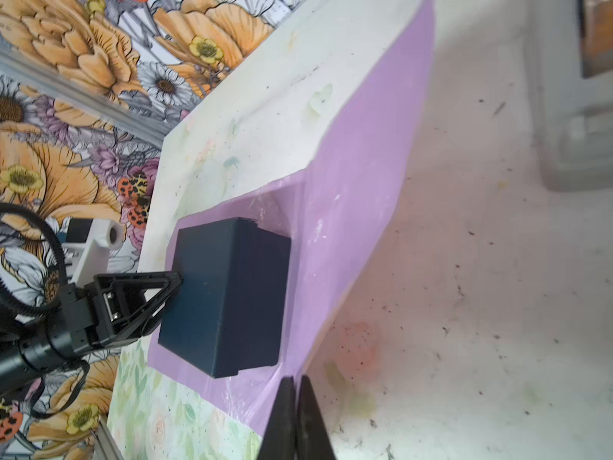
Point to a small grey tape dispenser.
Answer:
[610, 79]

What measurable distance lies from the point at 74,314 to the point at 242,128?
1.057 feet

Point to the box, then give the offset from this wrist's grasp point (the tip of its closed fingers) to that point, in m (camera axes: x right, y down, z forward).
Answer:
[228, 294], offset (-0.062, -0.003, 0.122)

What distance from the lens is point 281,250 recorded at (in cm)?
25.3

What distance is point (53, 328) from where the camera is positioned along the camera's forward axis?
0.237 meters

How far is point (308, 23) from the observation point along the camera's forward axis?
36.4 cm

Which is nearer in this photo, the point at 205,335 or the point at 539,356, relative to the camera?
the point at 539,356

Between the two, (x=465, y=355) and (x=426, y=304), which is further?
(x=426, y=304)

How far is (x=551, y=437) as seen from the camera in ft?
0.428

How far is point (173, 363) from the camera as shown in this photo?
0.406 m

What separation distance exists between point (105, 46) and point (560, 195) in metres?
0.744

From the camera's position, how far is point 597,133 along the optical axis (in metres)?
0.119

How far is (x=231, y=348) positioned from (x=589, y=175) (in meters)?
0.248

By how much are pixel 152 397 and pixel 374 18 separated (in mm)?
614

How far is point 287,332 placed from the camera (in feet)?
0.822

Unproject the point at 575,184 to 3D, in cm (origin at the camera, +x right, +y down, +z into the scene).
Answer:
(14.2, -2.2, 14.5)

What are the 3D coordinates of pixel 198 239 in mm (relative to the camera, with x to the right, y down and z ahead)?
(-114, 10, 266)

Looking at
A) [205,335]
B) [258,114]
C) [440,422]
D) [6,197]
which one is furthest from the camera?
[6,197]

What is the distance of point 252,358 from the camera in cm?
22.4
